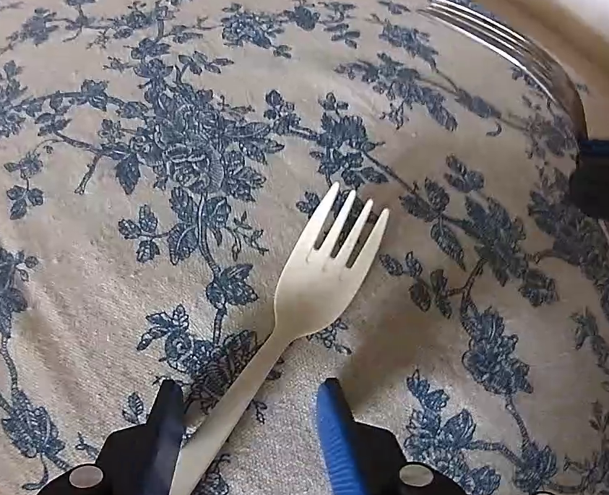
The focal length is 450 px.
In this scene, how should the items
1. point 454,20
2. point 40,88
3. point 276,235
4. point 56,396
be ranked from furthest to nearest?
point 454,20 > point 40,88 > point 276,235 > point 56,396

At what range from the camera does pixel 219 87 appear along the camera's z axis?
0.618 feet

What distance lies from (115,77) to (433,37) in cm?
17.2

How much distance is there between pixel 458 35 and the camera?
0.762 feet

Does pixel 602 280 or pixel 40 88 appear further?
pixel 40 88

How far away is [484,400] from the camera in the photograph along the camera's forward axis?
0.424 ft

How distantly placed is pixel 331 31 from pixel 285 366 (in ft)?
0.578

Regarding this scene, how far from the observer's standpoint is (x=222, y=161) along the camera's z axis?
0.167m

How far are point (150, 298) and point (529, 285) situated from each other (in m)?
0.135

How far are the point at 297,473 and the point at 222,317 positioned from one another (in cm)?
5.3

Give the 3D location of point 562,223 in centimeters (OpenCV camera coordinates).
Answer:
(11.2, -1.2, 16.9)

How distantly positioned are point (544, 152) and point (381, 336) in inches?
5.06

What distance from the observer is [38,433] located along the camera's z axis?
0.362ft

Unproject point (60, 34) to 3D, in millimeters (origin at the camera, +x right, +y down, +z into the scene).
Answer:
(-138, -130, 211)

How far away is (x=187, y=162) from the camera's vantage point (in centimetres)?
16.5

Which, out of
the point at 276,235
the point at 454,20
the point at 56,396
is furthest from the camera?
the point at 454,20

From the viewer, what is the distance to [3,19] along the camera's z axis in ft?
0.738

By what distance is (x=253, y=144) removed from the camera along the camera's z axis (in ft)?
0.566

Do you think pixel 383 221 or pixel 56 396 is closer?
pixel 56 396

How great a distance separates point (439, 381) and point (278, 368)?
0.051m

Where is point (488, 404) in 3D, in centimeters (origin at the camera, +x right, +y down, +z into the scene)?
(6.1, 4.9, 12.9)

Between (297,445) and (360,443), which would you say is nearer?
(360,443)

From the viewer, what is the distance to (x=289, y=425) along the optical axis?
0.398 ft
